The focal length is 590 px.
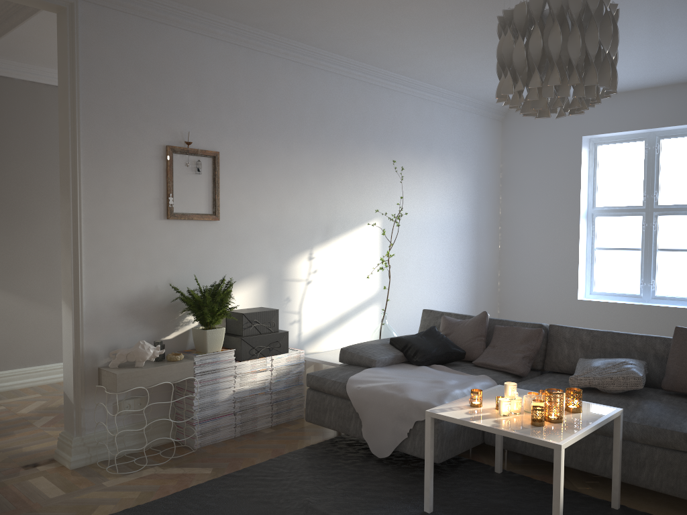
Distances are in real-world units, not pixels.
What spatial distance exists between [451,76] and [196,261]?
2929 millimetres

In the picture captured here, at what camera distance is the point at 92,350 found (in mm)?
3495

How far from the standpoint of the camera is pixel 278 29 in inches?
164

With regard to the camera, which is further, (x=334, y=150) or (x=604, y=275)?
(x=604, y=275)

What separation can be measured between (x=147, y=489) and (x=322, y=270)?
222 centimetres

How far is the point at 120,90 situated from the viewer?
11.7 ft

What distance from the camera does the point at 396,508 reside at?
2.93 meters

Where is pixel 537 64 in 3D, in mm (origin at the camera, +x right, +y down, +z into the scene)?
(558, -581, 1709)

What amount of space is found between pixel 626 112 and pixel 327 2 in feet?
12.0

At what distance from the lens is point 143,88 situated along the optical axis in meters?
3.67

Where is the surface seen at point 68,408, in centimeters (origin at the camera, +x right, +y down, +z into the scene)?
(-162, 83, 349)

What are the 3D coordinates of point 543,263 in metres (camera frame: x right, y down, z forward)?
(2.20, -0.03, 6.55)

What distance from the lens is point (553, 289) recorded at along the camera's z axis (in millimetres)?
6480

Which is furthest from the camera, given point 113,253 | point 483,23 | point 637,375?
point 483,23

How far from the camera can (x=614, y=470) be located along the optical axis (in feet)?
9.64

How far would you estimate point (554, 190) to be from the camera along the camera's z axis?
6.43m

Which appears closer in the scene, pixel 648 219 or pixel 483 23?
pixel 483 23

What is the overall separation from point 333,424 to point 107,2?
9.48 feet

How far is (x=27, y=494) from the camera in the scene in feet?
10.1

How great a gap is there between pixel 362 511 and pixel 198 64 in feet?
9.61

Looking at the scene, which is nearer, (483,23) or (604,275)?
(483,23)

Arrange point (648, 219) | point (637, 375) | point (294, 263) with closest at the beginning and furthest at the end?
point (637, 375)
point (294, 263)
point (648, 219)

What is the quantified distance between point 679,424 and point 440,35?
2939mm
